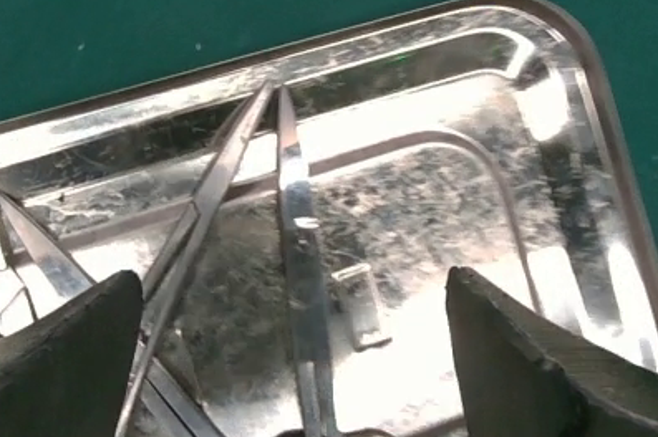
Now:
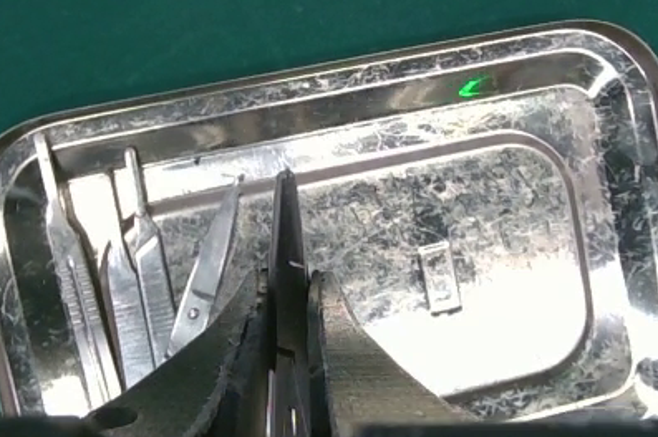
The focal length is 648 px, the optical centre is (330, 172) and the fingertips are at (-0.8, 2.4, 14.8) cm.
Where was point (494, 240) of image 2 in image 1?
[422, 256]
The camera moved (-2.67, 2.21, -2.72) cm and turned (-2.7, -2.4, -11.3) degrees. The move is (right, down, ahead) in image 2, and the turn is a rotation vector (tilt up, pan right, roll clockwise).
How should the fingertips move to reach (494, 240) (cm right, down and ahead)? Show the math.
In image 1: (422, 256)
Lens distortion: small
With the camera's turn undone = (422, 256) rotated by (2.7, 2.4, 11.3) degrees = (434, 245)
Shift in x = 434 - 494 = -60 px
Pixels from centre = 434 - 330 = 104 px
Depth = (focal length · move right - pixels from centre · move ahead) / shift = (648 · (-2.67) - 104 · (-2.72)) / (-60) = (-1730.16 - (-282.88)) / (-60) = -1447.28 / (-60) = 24.1 cm
Right of the camera = (x - centre x) · depth / focal length = (494 - 330) · 24.1 / 648 = 6.1 cm
Down from the camera = (y - centre y) · depth / focal length = (240 - 172) · 24.1 / 648 = 2.5 cm
Offset = (right, down, depth) - fingertips = (6.1, 2.5, 24.1) - (-0.8, 2.4, 14.8) = (6.9, 0.1, 9.3) cm
Between the fingers? no
